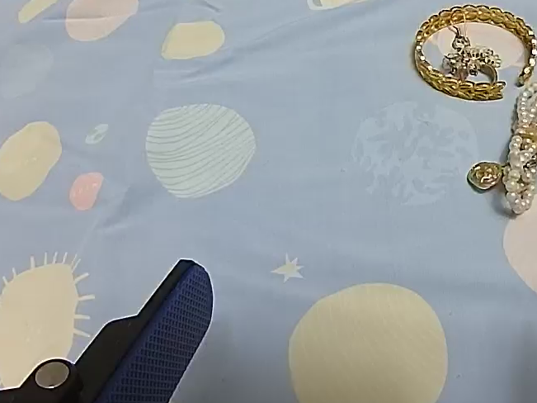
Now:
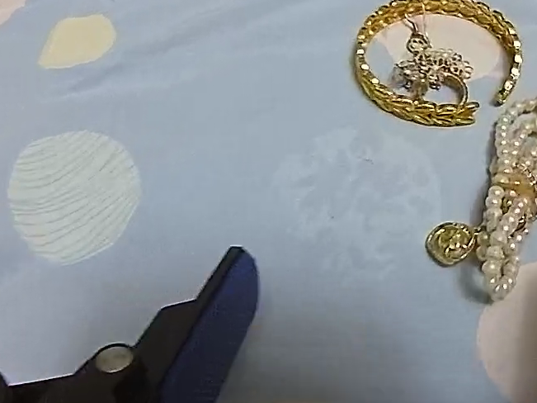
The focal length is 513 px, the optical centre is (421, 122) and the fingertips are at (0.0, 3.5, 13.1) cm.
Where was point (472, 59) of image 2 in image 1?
[501, 53]
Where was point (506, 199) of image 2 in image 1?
[524, 144]
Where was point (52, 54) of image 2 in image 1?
[171, 49]
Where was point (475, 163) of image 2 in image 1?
[503, 125]
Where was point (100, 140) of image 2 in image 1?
[220, 110]
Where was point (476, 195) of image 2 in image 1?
[503, 145]
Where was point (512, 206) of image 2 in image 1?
[527, 147]
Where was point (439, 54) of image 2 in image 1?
[476, 50]
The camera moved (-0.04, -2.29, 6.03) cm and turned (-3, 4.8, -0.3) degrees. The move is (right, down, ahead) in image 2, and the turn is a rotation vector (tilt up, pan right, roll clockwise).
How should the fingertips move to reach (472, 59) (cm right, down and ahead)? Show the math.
In image 1: (501, 53)
Lens distortion: small
Corrected for the turn = (501, 53) rotated by (3, -4.8, 0.3) degrees = (458, 27)
Disparity in y = 27 − 59 = -32 px
Pixels from centre = 27 − 122 = -95 px
Depth = (focal length × move down − pixels from centre × move ahead) / disparity = (513 × (-2.29) − (-95) × 6.03) / (-32) = (-1174.77 − (-572.85)) / (-32) = -601.92 / (-32) = 18.8 cm
Right of the camera = (x − centre x) × depth / focal length = (472 − 421) × 18.8 / 513 = 1.9 cm
Down from the camera = (y − centre y) × depth / focal length = (59 − 122) × 18.8 / 513 = -2.3 cm
From the fingertips = (right, down, depth) − fingertips = (1.9, -2.3, 18.8) − (0.0, 3.5, 13.1) = (1.9, -5.8, 5.7) cm
Would the fingertips close on that exact spot? no
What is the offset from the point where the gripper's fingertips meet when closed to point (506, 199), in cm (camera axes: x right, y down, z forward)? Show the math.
In image 1: (524, 144)
Lens distortion: small
Corrected for the turn = (524, 144) rotated by (3, -4.8, 0.3) degrees = (480, 117)
Disparity in y = 117 − 199 = -82 px
Pixels from centre = 117 − 122 = -5 px
Depth = (focal length × move down − pixels from centre × move ahead) / disparity = (513 × (-2.29) − (-5) × 6.03) / (-82) = (-1174.77 − (-30.15)) / (-82) = -1144.62 / (-82) = 14.0 cm
Right of the camera = (x − centre x) × depth / focal length = (506 − 421) × 14.0 / 513 = 2.3 cm
Down from the camera = (y − centre y) × depth / focal length = (199 − 122) × 14.0 / 513 = 2.1 cm
From the fingertips = (right, down, depth) − fingertips = (2.3, 2.1, 14.0) − (0.0, 3.5, 13.1) = (2.3, -1.4, 0.9) cm
Would the fingertips close on that exact spot? maybe
